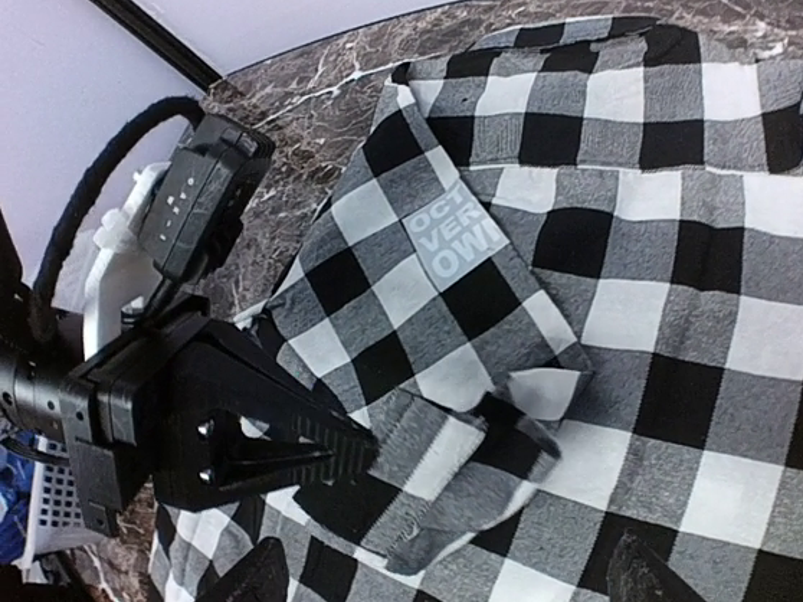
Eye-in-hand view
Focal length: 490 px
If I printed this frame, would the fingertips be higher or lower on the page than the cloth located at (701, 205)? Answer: lower
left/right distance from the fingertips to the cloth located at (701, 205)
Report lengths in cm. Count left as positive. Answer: -13.9
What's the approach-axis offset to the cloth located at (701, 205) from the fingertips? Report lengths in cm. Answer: 18.4
